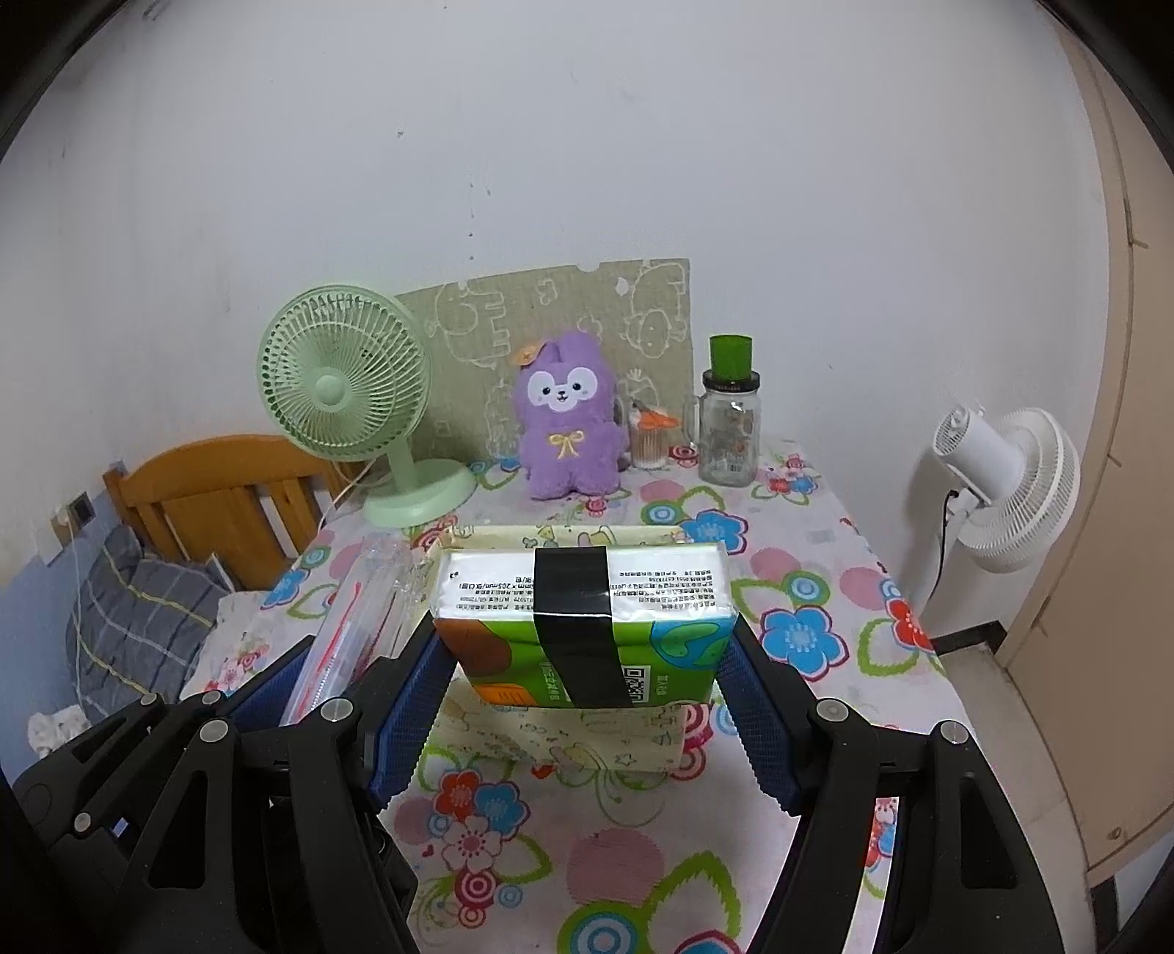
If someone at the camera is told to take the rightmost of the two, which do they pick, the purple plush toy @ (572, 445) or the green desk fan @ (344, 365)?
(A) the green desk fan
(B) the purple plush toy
B
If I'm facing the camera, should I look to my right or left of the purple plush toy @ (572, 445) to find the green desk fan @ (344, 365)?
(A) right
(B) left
A
